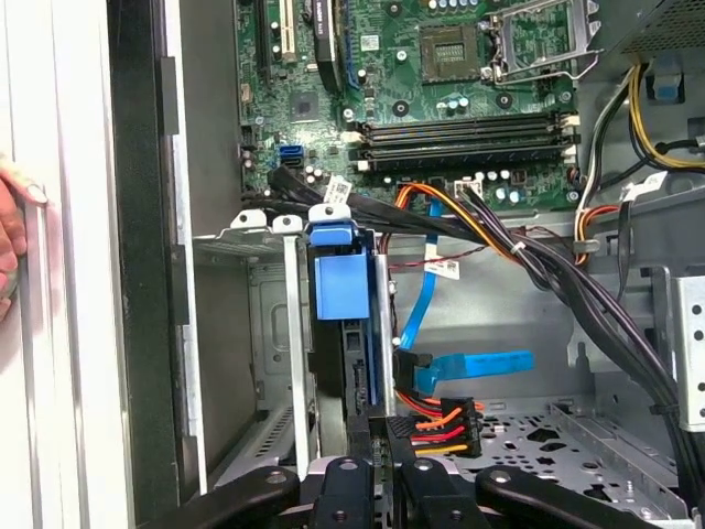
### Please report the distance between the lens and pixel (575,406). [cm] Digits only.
32.1

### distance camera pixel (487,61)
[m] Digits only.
0.315

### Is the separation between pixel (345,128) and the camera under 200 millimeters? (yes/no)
no

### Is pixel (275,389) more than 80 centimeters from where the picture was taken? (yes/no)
no

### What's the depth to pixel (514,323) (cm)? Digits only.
33.0

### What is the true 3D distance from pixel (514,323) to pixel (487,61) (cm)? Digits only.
19.4

